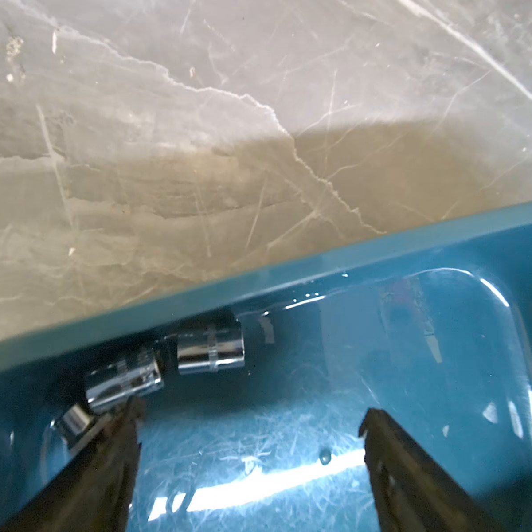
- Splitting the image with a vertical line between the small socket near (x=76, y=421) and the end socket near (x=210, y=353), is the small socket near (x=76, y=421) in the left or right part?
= left
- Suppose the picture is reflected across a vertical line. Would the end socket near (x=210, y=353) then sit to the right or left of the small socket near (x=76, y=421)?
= left
